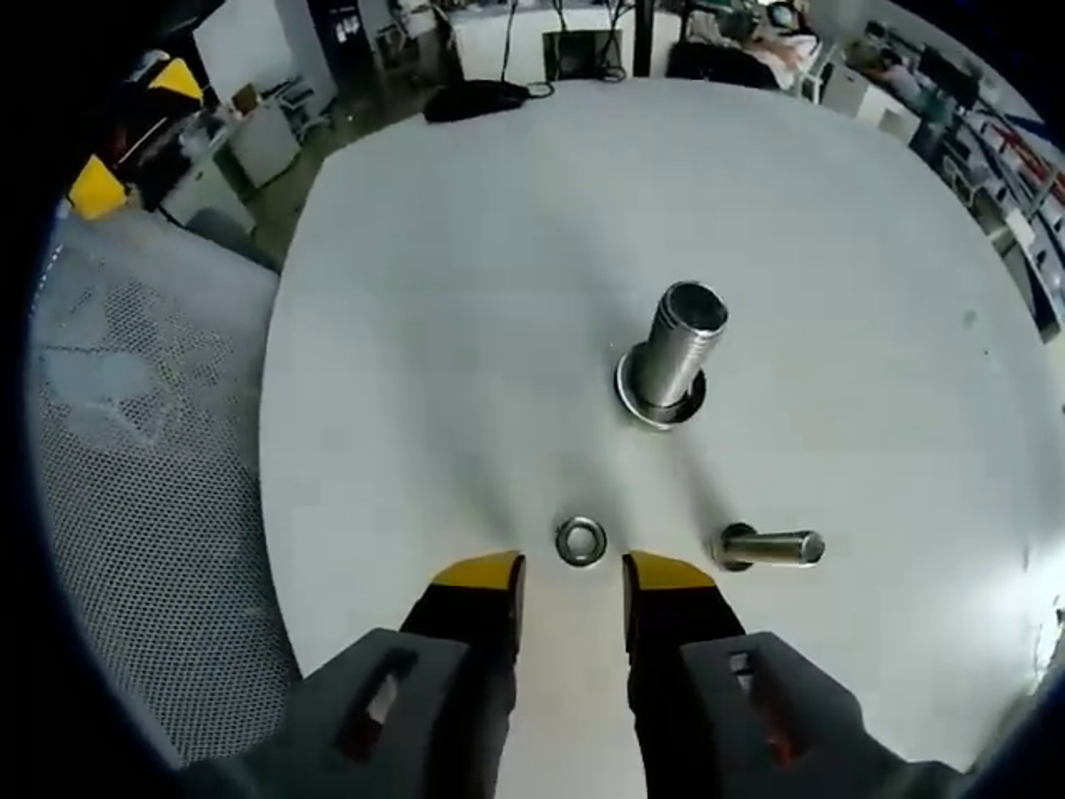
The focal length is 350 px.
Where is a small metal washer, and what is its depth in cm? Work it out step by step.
Pixel: (579, 540)
Edge pixels: (554, 541), (606, 541)
Apparent span = 606 - 554 = 52 px
Physical span ≈ 2.0 cm
Distance = focal length * physical span / apparent span = 350 * 2.0 / 52 = 13.5 cm
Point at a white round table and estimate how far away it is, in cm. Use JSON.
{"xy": [416, 300], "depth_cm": 17.3}
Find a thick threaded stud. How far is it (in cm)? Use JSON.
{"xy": [671, 353], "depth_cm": 9.8}
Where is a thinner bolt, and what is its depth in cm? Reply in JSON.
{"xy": [771, 546], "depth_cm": 8.1}
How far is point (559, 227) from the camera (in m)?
0.188
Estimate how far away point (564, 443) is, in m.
0.142
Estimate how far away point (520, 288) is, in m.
0.171
